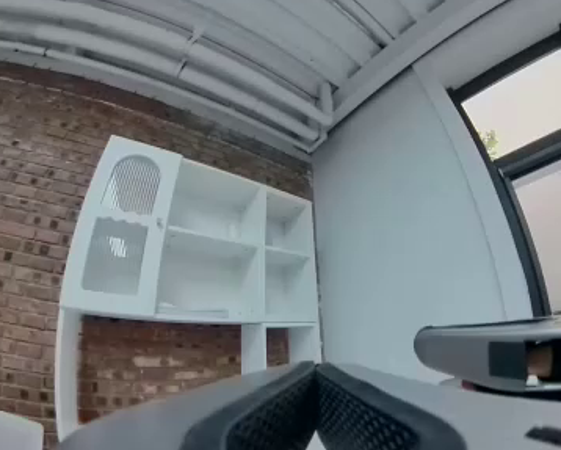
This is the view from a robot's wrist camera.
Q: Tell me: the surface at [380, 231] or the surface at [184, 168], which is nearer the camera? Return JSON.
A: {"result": "surface at [184, 168]"}
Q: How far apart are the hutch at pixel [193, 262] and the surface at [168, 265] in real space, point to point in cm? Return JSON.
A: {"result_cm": 11.6}
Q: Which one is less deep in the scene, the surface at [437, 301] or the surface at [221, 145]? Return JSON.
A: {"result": "surface at [437, 301]"}
